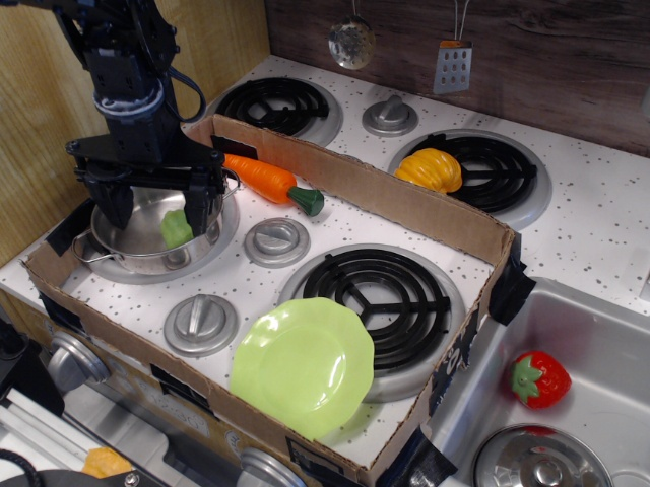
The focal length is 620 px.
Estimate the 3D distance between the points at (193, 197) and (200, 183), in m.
0.011
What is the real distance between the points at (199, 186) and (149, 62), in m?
0.088
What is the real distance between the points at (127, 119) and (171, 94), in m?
0.050
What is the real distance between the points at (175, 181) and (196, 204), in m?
0.020
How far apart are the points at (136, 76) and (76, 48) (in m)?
0.035
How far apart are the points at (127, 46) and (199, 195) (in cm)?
10.3
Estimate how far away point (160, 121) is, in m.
0.376
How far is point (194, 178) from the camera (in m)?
0.397
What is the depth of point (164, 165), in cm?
38.5
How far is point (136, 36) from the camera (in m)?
0.315
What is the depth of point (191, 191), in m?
0.394
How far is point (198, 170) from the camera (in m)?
0.396
